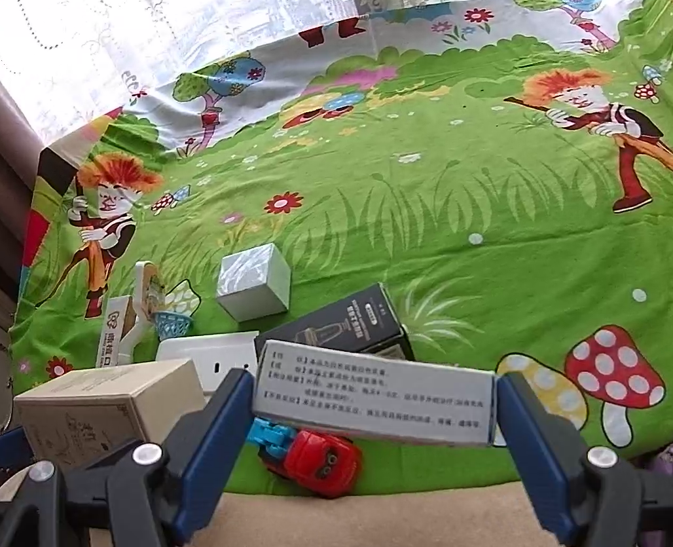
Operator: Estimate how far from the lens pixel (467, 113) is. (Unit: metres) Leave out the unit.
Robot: 0.389
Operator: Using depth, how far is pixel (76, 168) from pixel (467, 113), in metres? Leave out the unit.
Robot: 0.503
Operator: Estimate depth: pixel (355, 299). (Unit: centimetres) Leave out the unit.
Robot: 22.7
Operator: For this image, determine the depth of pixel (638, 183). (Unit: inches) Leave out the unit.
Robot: 9.9
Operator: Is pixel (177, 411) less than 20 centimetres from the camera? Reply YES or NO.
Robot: YES
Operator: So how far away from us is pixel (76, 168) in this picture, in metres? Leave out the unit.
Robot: 0.455
